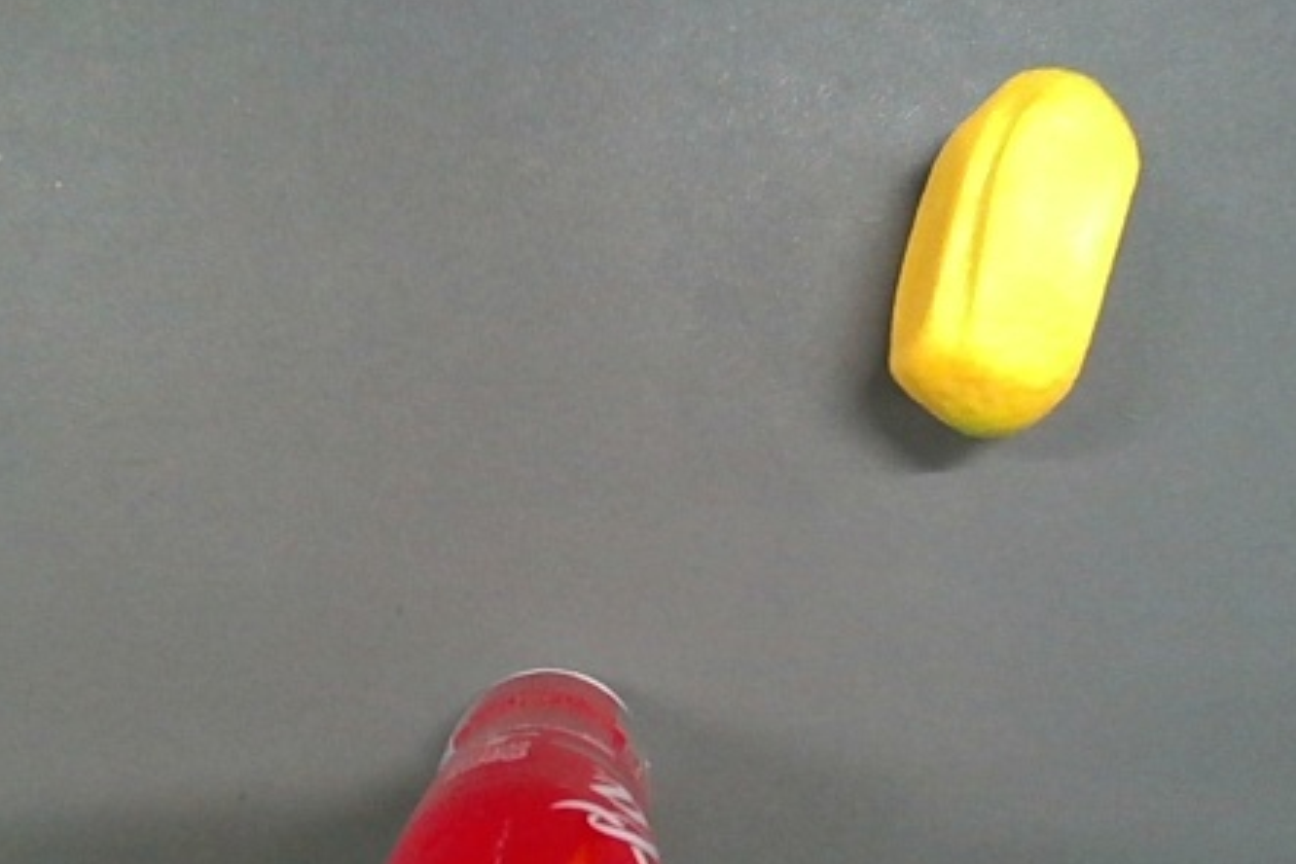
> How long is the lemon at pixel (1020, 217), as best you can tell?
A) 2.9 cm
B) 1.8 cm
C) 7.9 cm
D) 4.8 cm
C
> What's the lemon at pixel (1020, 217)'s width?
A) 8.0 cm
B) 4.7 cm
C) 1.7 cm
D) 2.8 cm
B
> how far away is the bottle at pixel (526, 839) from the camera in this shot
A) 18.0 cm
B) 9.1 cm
A
